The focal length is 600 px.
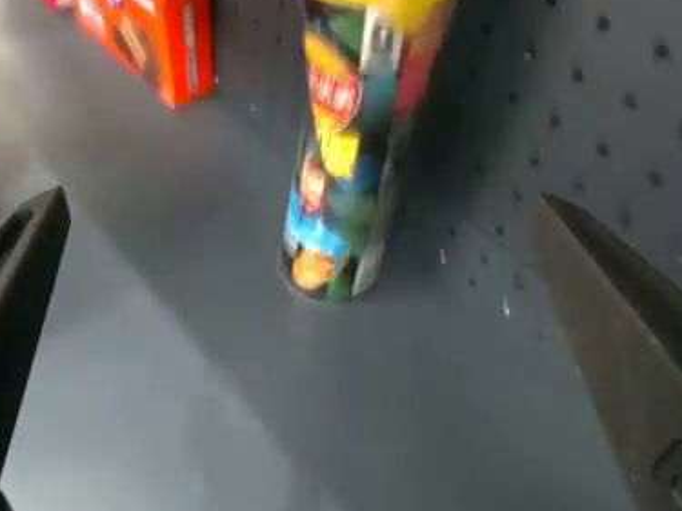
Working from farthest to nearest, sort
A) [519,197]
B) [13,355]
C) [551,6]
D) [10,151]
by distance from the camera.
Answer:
[10,151], [519,197], [551,6], [13,355]

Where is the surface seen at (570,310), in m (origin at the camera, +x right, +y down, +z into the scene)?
(0.040, 0.010, 0.114)

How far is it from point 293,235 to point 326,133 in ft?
0.26

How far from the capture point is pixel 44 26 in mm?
532

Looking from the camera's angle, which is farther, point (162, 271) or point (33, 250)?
point (162, 271)

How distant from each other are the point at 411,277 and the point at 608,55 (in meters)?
0.19

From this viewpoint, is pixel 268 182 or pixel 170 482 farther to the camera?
pixel 268 182

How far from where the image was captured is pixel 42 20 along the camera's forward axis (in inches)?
21.16

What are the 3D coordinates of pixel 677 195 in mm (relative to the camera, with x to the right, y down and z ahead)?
(138, -25, 269)

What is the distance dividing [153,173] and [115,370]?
0.16 meters

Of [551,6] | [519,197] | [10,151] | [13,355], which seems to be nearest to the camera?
[13,355]

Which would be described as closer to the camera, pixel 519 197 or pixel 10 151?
pixel 519 197

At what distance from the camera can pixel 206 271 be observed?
38.3 cm

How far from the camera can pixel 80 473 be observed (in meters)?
0.29

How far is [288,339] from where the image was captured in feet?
1.18

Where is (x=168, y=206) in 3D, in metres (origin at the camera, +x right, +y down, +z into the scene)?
(-0.122, -0.034, 0.413)

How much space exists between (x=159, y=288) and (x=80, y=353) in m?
0.06

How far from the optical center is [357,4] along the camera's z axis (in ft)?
0.82

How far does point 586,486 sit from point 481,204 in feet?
0.51

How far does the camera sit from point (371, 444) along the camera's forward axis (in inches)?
12.94

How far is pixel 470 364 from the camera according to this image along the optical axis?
1.209 ft

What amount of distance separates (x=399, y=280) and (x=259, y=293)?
0.301ft

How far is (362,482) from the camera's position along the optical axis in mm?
315
